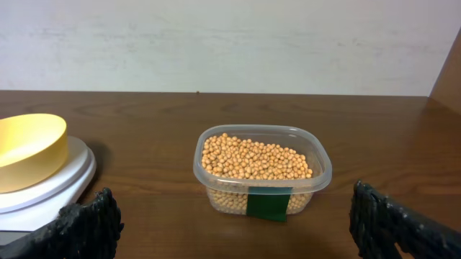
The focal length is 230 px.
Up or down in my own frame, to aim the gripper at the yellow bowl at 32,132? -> down
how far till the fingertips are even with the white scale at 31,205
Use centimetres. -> 13.2 centimetres
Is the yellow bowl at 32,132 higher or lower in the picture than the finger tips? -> higher
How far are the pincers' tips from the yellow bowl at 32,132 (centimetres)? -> 36.0 centimetres
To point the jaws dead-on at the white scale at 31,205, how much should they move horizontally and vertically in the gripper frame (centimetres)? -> left 22.8 centimetres / down 12.1 centimetres
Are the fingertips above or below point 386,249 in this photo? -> above
